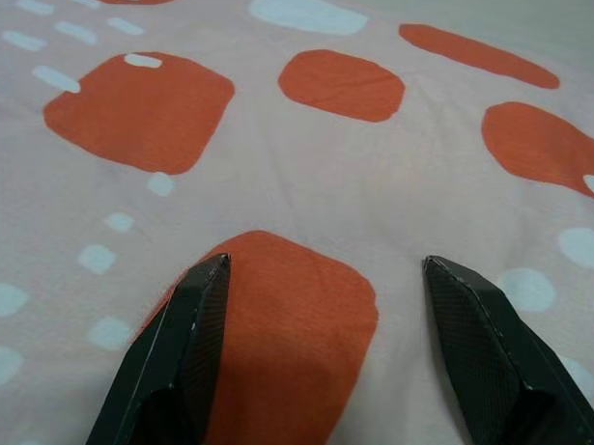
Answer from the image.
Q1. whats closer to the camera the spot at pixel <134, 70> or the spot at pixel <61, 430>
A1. The spot at pixel <61, 430>.

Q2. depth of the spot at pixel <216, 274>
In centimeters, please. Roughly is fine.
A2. Approx. 9 centimeters.

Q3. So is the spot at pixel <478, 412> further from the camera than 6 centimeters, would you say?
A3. Yes.

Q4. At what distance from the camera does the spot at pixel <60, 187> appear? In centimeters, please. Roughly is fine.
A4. Approx. 11 centimeters.

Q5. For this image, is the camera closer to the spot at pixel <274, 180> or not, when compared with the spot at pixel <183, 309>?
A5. No.

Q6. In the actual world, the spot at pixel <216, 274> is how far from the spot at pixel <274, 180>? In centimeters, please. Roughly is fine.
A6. Approx. 4 centimeters.

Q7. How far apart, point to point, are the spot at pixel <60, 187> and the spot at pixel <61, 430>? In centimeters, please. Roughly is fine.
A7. Approx. 7 centimeters.

